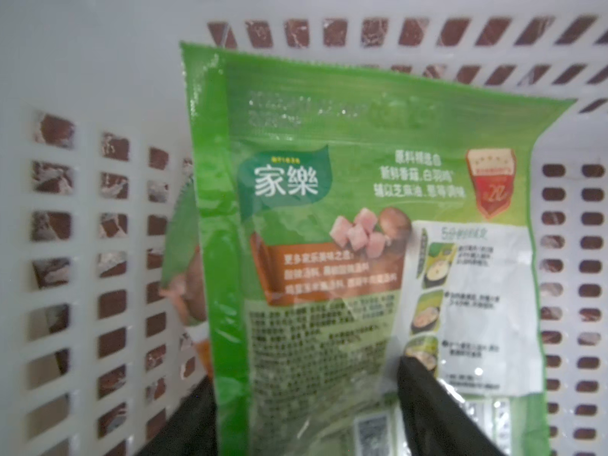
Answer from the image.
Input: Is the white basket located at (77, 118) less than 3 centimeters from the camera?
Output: Nope
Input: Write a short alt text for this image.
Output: A green food packet with Chinese text sits in a white perforated plastic basket, with dark gripper tips at the bottom edge.
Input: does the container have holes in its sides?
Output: Yes, rows of them.
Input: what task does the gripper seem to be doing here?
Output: It seems to be picking up a food packet from a basket or placing it in one.
